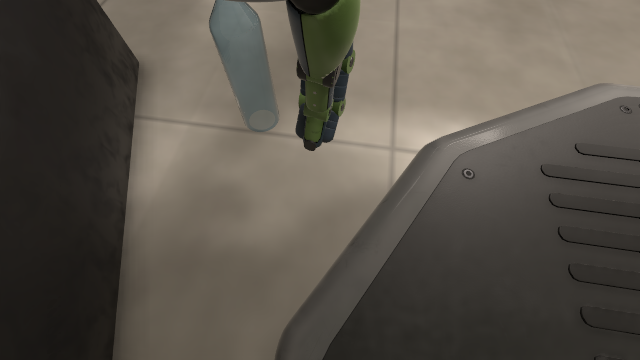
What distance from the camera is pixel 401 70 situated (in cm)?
60.7

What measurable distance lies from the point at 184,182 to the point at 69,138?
160 millimetres

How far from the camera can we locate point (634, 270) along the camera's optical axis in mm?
149

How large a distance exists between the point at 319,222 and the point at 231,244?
14.1 cm

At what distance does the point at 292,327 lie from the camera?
0.465 feet

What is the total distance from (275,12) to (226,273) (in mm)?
664

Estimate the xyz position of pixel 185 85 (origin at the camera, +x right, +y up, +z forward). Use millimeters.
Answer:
(-292, 205, 587)

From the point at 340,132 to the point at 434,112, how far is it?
7.83 inches

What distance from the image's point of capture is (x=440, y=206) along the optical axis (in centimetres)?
16.8

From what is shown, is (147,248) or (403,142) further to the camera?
(403,142)

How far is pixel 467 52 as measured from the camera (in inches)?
25.03

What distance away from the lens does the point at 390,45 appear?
0.649m

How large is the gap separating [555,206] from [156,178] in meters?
0.533

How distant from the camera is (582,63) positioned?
61.6 centimetres

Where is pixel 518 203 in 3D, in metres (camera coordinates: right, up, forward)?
(0.124, -0.015, 0.169)

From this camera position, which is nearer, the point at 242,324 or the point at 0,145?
the point at 0,145

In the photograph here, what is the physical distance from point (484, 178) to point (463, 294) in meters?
0.077

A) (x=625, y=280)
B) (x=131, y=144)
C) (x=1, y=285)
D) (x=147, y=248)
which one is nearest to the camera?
(x=625, y=280)

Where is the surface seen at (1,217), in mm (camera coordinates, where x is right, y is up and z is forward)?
(-300, -35, 254)

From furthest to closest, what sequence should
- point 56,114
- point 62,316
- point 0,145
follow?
point 56,114 > point 62,316 > point 0,145

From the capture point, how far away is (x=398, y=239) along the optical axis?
15.9 centimetres

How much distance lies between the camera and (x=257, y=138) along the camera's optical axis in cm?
51.8

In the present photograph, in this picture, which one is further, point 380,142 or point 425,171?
point 380,142
